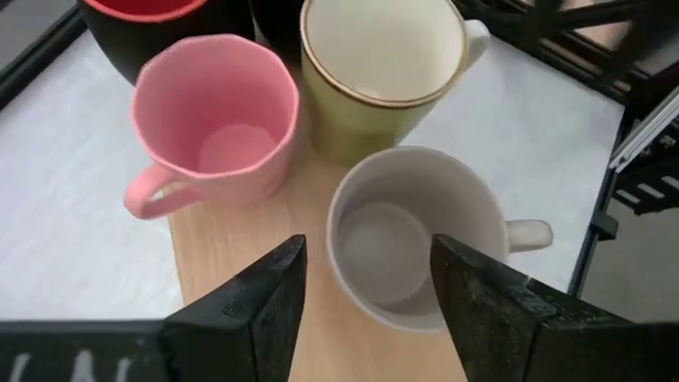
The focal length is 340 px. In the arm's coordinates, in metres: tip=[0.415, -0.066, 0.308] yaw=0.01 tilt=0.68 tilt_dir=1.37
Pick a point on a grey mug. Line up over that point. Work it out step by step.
Grey mug: at (412, 239)
Spot straight below the gripper: (319, 285)
Gap right in the picture ≈ 0.074 m
Gap up in the picture ≈ 0.036 m
Picture right, in the arm's axes = (cos(yaw), sin(yaw)) = (cos(0.01), sin(0.01)) = (1.000, 0.010)
Picture up, in the arm's axes = (-sin(yaw), cos(yaw)) = (-0.010, 1.000)
Move = gap right × picture right + gap up × picture up = 0.074 × (1.000, 0.010) + 0.036 × (-0.010, 1.000) = (0.074, 0.037) m
Goal = tip + move = (0.415, -0.066) + (0.074, 0.037) = (0.489, -0.029) m
Distance to move = √(0.074² + 0.037²) = 0.083 m
Lined up to begin with (within 0.02 m)? 0.083 ≥ 0.02, so no
